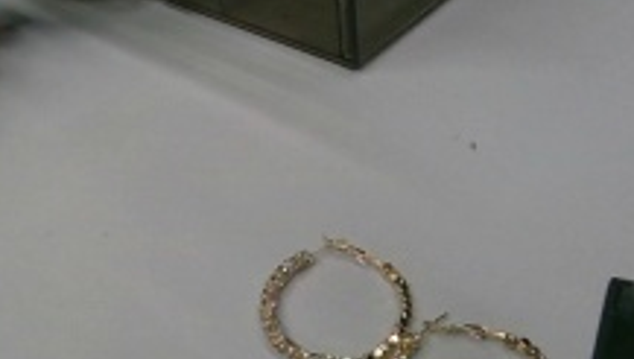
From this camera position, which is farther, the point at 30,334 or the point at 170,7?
the point at 170,7

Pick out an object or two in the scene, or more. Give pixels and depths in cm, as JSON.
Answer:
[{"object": "earrings", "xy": [404, 357], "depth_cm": 16.9}]

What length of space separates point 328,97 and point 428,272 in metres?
0.092

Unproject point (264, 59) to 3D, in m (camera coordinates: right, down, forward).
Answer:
(-0.023, -0.051, 0.278)

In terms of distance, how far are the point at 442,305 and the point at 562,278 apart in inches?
1.27

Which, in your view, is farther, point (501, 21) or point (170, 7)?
point (170, 7)

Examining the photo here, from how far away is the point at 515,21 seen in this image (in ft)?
0.891

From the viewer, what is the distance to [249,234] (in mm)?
207

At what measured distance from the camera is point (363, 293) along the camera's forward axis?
185 millimetres

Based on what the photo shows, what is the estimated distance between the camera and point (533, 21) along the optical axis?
27.0cm

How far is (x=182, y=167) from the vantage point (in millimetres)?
235

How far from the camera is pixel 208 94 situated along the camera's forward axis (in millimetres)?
266

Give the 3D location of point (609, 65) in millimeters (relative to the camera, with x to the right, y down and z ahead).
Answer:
(99, -38, 244)

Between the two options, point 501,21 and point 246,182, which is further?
point 501,21

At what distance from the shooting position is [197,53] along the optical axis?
0.951 feet

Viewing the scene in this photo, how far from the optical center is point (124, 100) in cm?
27.2

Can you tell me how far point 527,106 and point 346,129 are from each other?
0.061 m

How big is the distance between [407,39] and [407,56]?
0.012 meters
